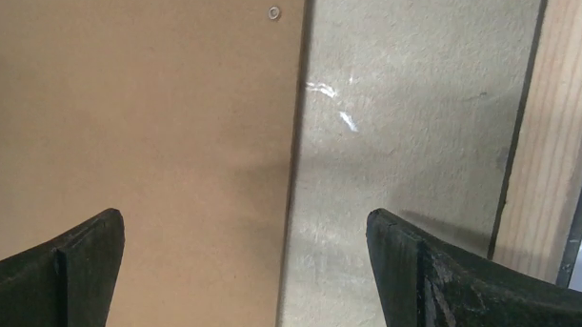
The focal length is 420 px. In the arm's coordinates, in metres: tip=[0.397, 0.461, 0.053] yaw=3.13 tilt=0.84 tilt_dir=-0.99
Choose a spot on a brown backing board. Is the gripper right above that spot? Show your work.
Brown backing board: at (109, 59)
Going straight down, the gripper lands at: (288, 195)
Error right in the image ≈ -0.101 m
Error up in the image ≈ 0.058 m
Image right, in the arm's axes = (cos(yaw), sin(yaw)) = (cos(3.13), sin(3.13)) = (-1.000, 0.012)
Image up, in the arm's axes = (-sin(yaw), cos(yaw)) = (-0.012, -1.000)
Move = error right × image right + error up × image up = -0.101 × (-1.000, 0.012) + 0.058 × (-0.012, -1.000) = (0.100, -0.059) m
Goal = tip + move = (0.397, 0.461) + (0.100, -0.059) = (0.497, 0.402) m
Distance to move = √(0.100² + (-0.059)²) = 0.116 m
Lined up (within 0.02 m)? 0.116 ≥ 0.02, so no
